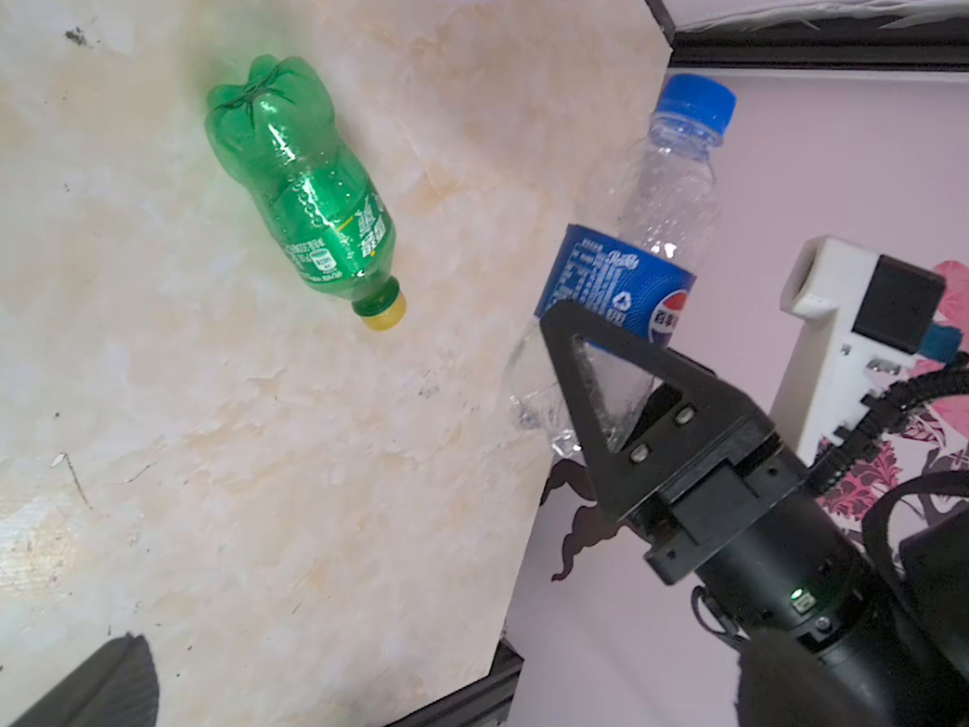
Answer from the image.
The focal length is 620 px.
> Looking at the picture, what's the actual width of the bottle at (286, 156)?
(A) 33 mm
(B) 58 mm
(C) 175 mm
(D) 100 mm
(B)
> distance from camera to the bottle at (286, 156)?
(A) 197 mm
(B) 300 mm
(B)
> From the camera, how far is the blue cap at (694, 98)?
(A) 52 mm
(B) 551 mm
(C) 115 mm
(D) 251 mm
(D)
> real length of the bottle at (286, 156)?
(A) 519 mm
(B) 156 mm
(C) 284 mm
(B)
